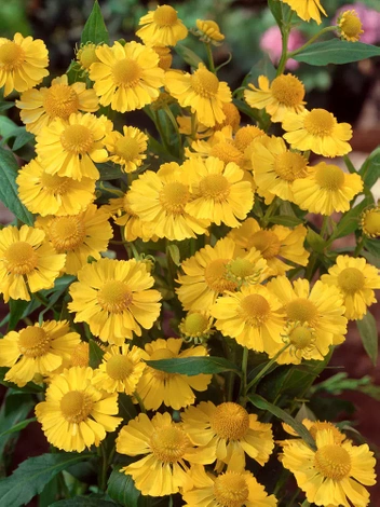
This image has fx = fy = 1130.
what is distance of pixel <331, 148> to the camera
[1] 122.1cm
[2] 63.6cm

2

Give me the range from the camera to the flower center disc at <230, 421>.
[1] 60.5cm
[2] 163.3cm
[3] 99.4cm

1

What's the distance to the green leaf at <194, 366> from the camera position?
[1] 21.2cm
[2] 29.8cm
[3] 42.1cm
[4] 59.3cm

4

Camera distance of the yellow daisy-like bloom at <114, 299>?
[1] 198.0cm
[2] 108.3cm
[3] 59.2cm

3

